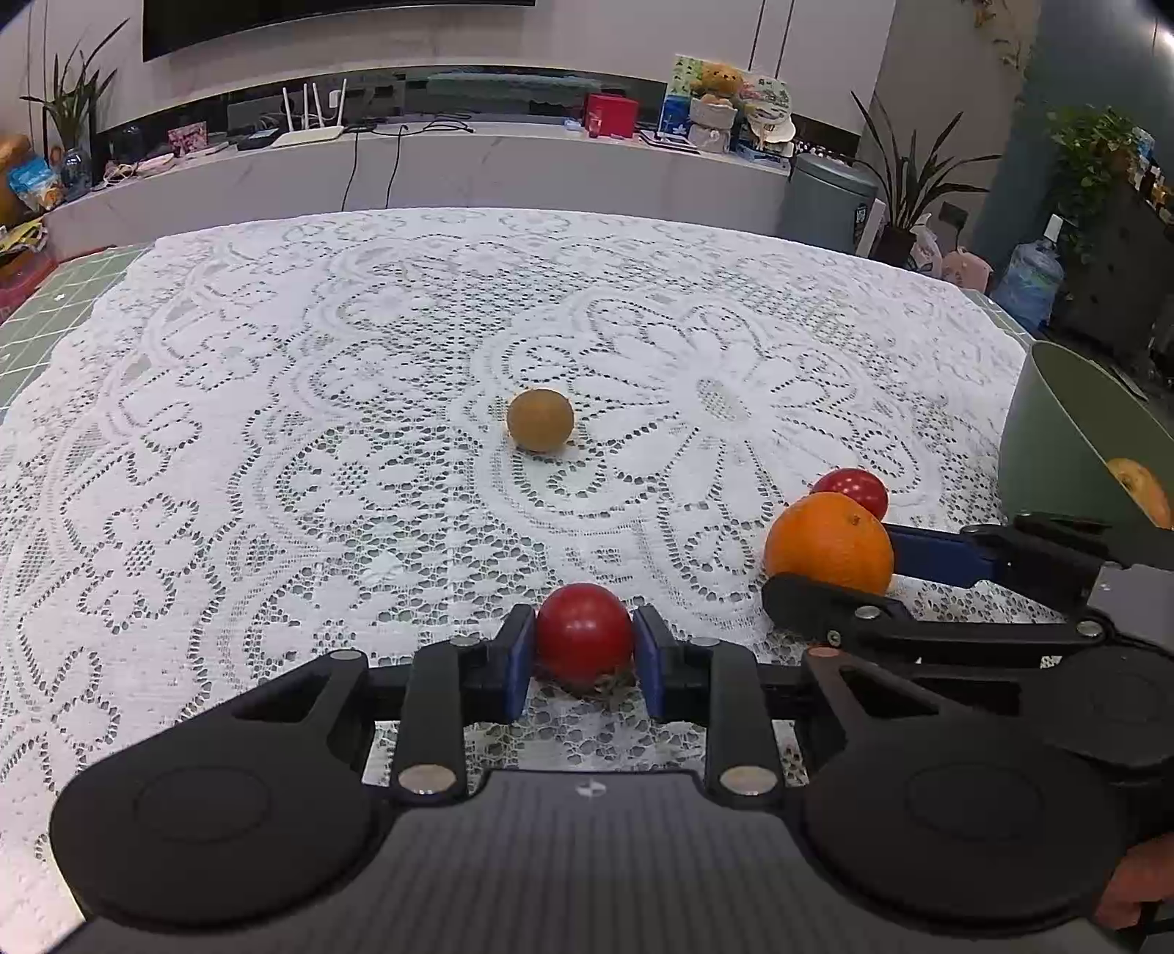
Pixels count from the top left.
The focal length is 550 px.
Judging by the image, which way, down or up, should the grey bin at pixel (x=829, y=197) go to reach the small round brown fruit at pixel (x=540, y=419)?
down
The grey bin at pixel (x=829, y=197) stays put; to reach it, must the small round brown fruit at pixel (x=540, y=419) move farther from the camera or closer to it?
farther
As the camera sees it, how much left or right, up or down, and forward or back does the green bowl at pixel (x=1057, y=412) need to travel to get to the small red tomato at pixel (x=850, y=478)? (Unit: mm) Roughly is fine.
left by 106, then down by 31, then forward by 28
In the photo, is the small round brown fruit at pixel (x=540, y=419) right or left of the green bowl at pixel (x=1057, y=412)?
left
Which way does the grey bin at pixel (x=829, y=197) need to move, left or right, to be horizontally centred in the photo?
left
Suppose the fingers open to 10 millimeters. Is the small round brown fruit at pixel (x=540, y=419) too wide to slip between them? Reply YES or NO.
YES
